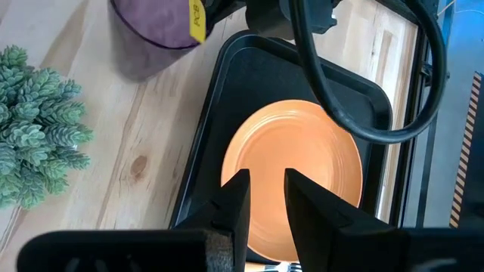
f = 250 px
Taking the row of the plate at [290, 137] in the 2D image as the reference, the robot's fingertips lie below it.
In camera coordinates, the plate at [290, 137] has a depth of 16.2 in.
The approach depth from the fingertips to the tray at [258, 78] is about 12.5 in.
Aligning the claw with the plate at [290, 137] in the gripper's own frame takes 2.4 in to the right and 3.5 in down.
